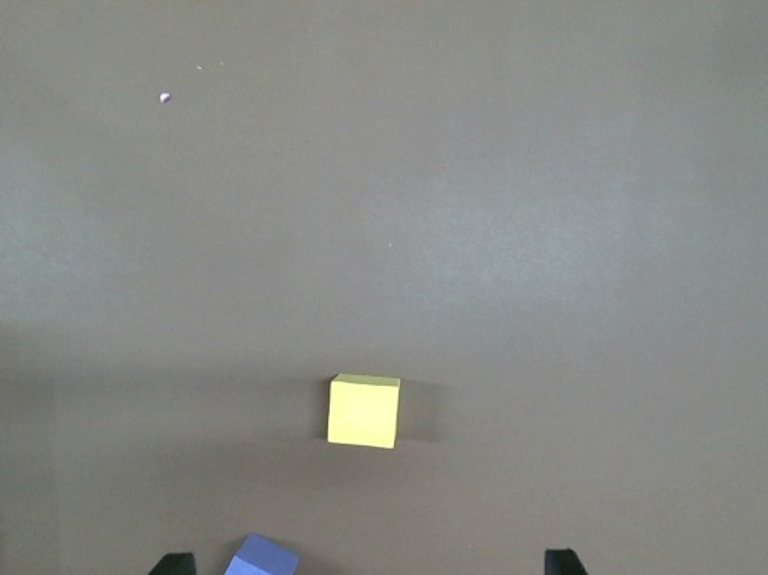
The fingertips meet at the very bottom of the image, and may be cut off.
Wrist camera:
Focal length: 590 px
Input: Give the distance from the end effector fingertips to the yellow cube near (362, 398).
Output: It's 39.4 centimetres.
